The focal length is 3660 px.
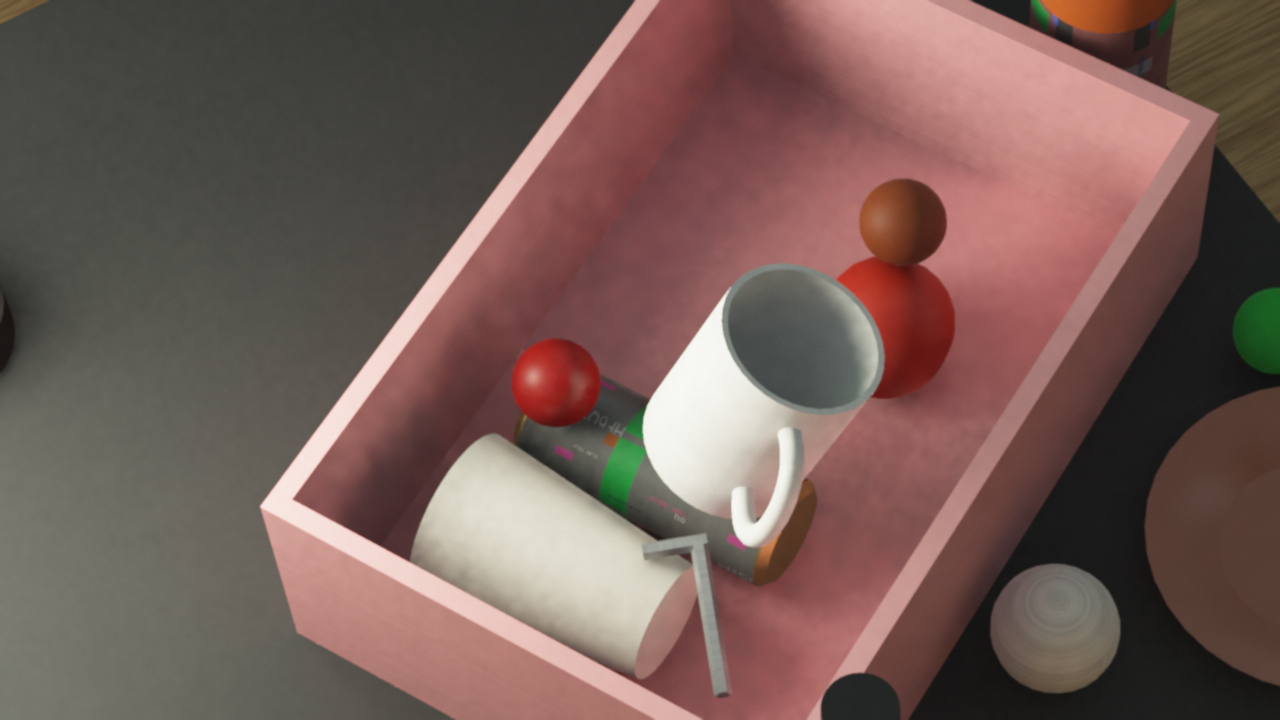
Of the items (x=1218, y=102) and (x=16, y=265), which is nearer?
(x=16, y=265)

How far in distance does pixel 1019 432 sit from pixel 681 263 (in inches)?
9.66

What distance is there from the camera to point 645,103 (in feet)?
5.668

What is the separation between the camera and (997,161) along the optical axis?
1.751 metres

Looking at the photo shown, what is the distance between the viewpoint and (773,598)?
1.654m

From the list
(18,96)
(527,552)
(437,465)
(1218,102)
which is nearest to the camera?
(527,552)

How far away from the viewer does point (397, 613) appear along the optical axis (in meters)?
1.568

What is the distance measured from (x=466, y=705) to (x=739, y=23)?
37.9 cm

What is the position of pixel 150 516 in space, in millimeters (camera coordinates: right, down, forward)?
(-226, 72, 1695)

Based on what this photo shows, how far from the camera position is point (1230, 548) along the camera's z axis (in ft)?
5.429

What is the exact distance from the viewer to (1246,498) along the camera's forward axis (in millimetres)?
1667

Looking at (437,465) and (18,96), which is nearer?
(437,465)

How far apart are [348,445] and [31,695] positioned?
19.7cm

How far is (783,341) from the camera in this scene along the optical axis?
1.612 meters

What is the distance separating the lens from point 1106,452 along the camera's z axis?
168.8cm

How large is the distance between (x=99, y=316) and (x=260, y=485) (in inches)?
4.93

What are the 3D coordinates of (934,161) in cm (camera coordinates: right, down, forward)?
(14.2, -9.6, 177.0)
